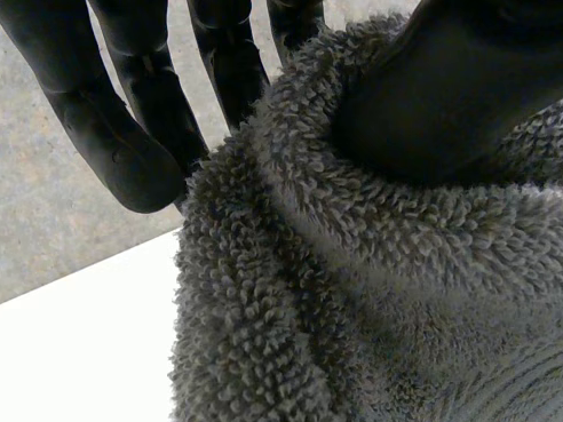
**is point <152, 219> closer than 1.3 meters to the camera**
yep

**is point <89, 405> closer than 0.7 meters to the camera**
yep

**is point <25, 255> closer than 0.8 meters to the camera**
yep

